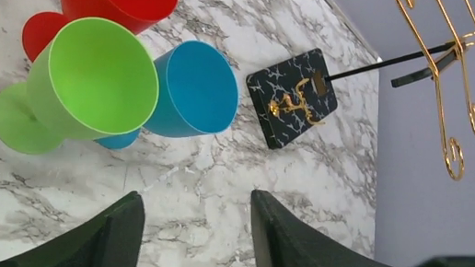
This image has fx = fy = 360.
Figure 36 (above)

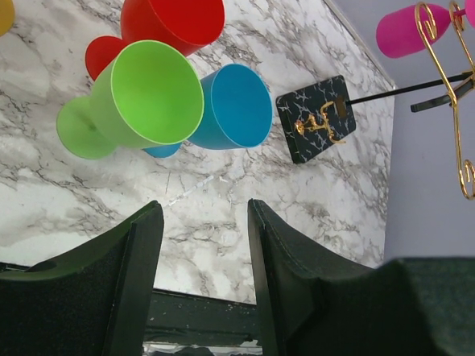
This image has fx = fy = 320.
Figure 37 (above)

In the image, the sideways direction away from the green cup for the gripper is right.
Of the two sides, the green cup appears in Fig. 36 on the left.
